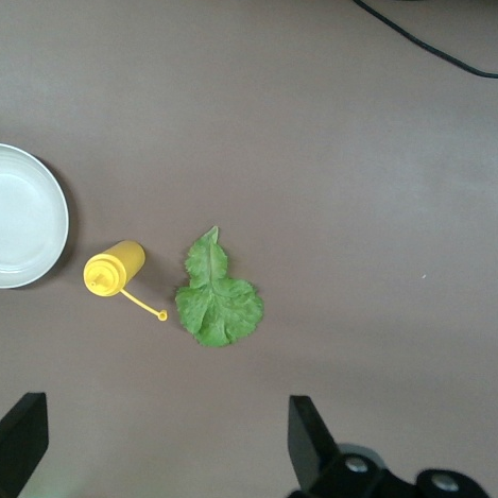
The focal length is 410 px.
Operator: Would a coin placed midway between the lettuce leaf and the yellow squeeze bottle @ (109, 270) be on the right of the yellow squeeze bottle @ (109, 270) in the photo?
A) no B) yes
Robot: B)
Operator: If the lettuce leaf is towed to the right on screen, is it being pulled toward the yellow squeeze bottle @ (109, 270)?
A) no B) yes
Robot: A)
